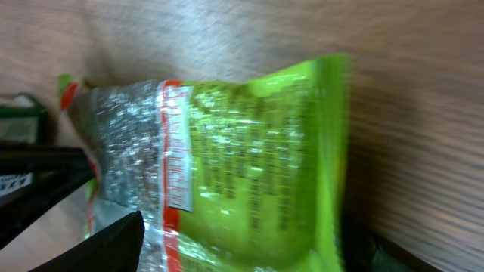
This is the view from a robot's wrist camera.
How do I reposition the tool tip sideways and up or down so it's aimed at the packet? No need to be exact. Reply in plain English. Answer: Approximately 1 cm to the left and 3 cm up.
